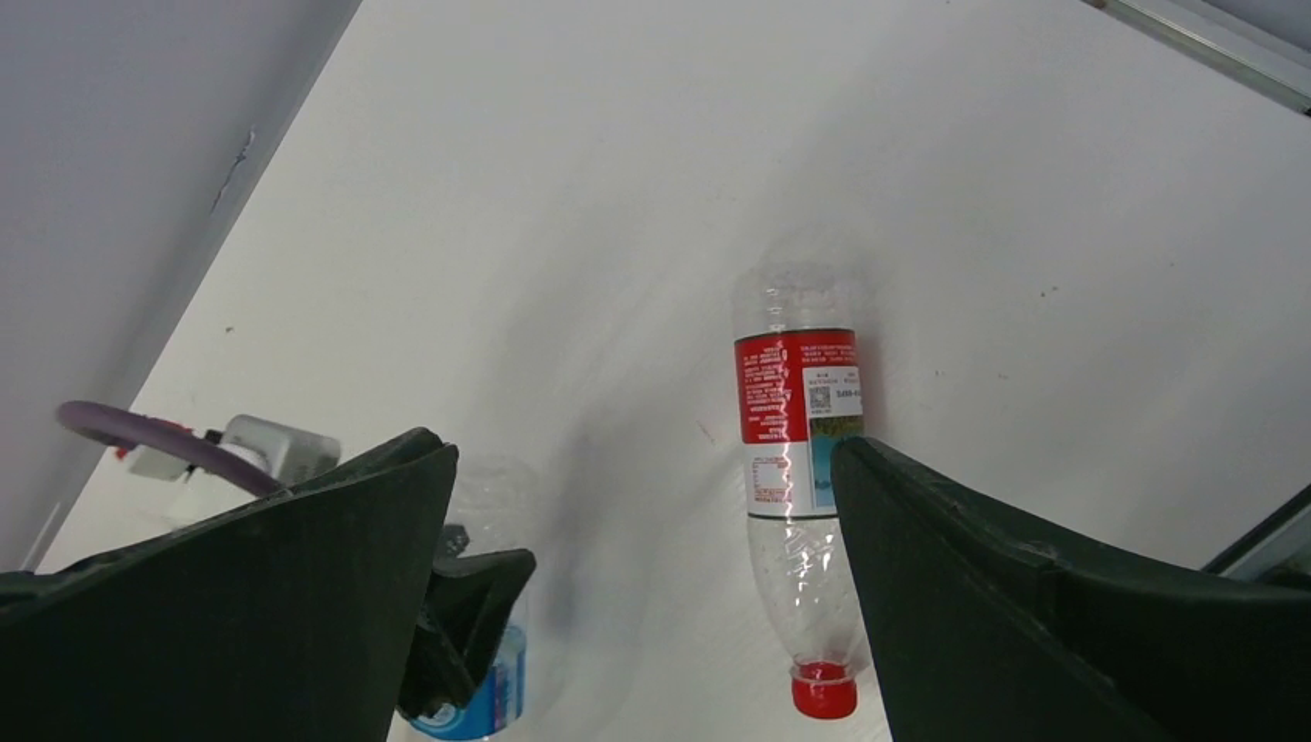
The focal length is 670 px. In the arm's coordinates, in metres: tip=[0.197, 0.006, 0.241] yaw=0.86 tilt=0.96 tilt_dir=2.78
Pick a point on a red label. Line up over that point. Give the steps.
Red label: pixel (779, 354)
Going straight down, the gripper lands at: (817, 410)
Gap right in the picture ≈ -0.018 m
Gap up in the picture ≈ 0.027 m
Picture right, in the arm's axes = (cos(yaw), sin(yaw)) = (cos(0.86), sin(0.86)) = (0.652, 0.758)
Picture up, in the arm's axes = (-sin(yaw), cos(yaw)) = (-0.758, 0.652)
Move = gap right × picture right + gap up × picture up = -0.018 × (0.652, 0.758) + 0.027 × (-0.758, 0.652) = (-0.032, 0.004) m
Target = tip + move = (0.197, 0.006) + (-0.032, 0.004) = (0.165, 0.010) m
Length of the move = √((-0.032)² + 0.004²) = 0.032 m
Lined up before moving (within 0.02 m)? 0.032 ≥ 0.02, so no
